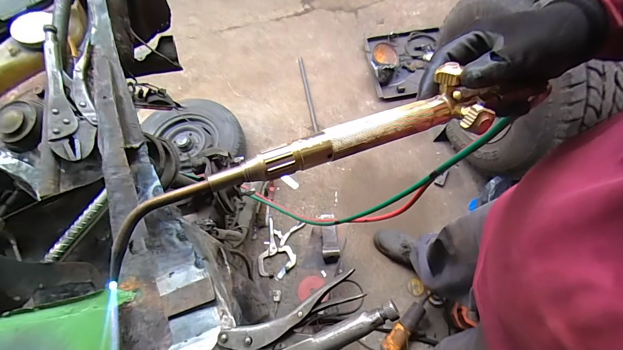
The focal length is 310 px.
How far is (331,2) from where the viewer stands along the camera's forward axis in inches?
87.56

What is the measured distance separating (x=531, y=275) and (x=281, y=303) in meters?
1.097

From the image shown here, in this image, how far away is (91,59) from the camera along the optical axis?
487 mm

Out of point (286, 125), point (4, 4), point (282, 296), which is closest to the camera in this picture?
point (4, 4)

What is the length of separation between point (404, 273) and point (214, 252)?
988mm

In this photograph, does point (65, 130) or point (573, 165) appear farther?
point (65, 130)

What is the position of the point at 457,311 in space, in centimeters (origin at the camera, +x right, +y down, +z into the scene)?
(50.7, 47.3, 108.3)

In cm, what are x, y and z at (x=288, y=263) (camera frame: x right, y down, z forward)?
(-10.0, 38.5, 134.8)

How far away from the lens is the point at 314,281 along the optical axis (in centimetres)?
105.5

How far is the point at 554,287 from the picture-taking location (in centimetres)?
28.3

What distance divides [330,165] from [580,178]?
1.277 metres

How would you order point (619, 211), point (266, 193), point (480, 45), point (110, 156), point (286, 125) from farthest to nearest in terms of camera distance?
point (286, 125), point (266, 193), point (110, 156), point (480, 45), point (619, 211)

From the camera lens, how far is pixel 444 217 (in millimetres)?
1387

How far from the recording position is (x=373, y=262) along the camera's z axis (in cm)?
132.9

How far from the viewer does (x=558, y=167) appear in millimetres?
334

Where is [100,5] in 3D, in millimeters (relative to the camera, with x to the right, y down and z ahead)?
(-363, -292, 538)

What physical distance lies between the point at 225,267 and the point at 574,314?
18.65 inches

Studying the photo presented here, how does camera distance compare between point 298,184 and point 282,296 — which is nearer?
point 282,296

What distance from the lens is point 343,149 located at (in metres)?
0.254

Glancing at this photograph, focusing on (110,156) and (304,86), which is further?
(304,86)

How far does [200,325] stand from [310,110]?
1.449 meters

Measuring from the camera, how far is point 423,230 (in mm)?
1383

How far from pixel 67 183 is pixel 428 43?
201.1 cm
